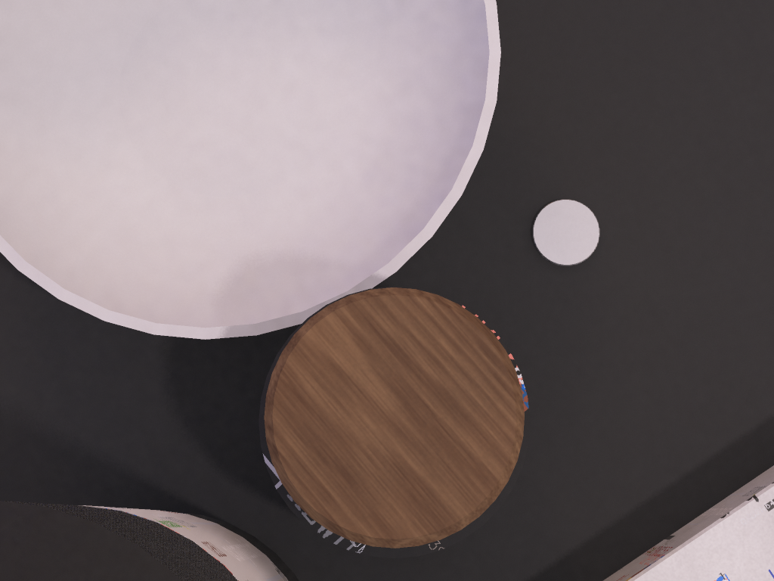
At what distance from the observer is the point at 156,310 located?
1.558 feet

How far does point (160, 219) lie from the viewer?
1.671 feet

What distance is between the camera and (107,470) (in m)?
0.506

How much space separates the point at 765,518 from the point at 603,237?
9.6 cm

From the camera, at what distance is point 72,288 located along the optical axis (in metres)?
0.468

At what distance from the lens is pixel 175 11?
519 mm

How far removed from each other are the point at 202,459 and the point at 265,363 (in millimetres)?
32

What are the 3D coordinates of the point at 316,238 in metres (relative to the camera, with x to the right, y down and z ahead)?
(-0.020, -0.014, 0.501)

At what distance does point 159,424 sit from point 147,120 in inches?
3.39

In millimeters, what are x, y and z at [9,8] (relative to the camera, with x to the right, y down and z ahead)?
(-104, -77, 498)

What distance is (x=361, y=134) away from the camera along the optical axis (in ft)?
1.682

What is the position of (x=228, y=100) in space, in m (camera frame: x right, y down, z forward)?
(-0.045, -0.054, 0.515)

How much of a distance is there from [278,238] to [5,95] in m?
0.084

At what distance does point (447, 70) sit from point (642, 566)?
0.467ft

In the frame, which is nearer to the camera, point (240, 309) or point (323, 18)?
point (240, 309)

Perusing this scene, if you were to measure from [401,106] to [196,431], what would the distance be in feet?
0.352

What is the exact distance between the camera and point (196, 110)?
0.515 m

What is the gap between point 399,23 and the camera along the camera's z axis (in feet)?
1.665

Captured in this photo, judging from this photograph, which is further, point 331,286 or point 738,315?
point 738,315

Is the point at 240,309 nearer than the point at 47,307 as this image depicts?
Yes

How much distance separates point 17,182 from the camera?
49.0 cm
